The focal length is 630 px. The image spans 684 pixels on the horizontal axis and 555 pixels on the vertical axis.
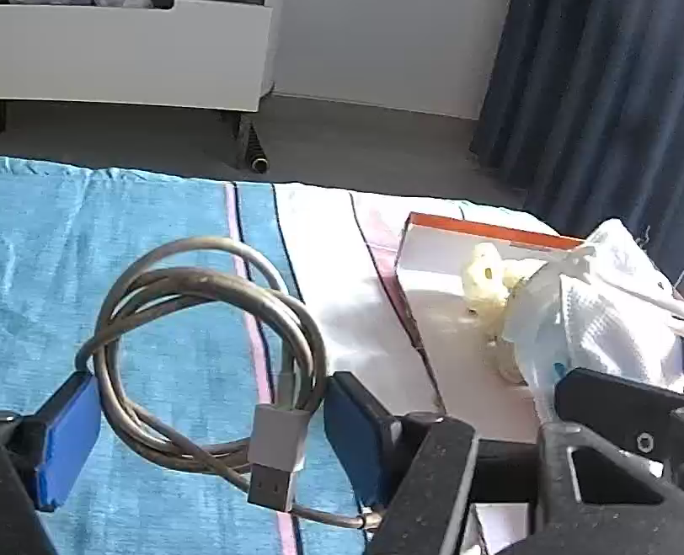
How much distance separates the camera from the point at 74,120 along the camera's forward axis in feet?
4.814

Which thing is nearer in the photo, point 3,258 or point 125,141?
point 3,258

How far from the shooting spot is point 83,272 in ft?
1.315

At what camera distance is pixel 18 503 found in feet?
0.231

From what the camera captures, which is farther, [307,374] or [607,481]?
[307,374]

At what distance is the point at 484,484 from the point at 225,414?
0.245 meters

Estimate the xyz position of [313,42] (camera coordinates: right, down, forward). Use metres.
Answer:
(-0.062, -0.645, 1.659)

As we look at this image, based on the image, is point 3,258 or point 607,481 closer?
point 607,481

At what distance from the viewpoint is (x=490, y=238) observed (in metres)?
0.473

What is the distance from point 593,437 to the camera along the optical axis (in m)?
0.099

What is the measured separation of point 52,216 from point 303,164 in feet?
3.672

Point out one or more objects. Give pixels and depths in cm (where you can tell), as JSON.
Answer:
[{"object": "blue towel", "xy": [14, 310], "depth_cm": 35.0}, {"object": "coiled grey cable", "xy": [216, 344]}]

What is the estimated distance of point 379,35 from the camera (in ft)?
5.550

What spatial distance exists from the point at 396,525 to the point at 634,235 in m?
1.274

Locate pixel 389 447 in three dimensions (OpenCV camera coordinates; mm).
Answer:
(9, 30, 109)

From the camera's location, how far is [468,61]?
5.889 feet

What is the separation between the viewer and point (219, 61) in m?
1.190

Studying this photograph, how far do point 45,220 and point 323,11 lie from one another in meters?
1.362
